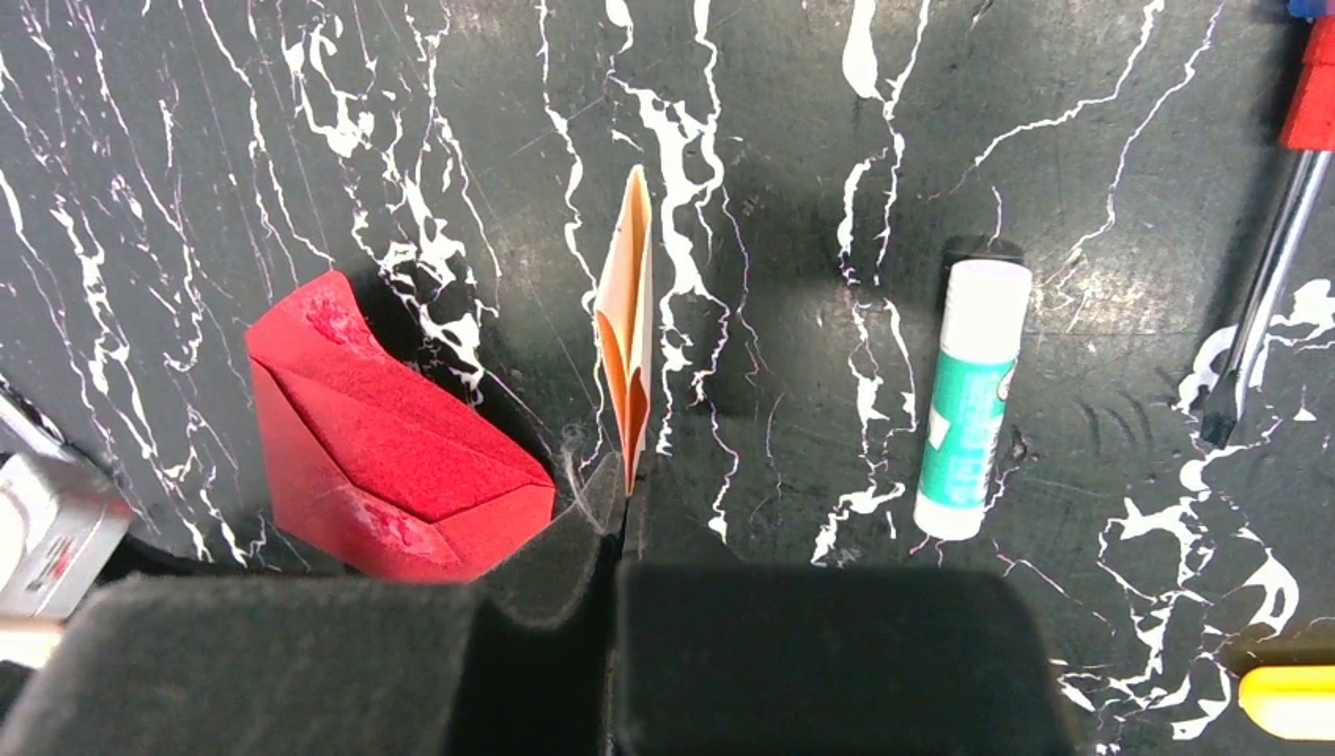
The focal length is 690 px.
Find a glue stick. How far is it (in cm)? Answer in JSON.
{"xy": [989, 287], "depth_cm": 17.5}
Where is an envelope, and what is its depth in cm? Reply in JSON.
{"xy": [624, 311], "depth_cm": 13.2}
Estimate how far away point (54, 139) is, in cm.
30.5
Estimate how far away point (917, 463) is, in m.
0.220
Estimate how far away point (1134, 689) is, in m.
0.227
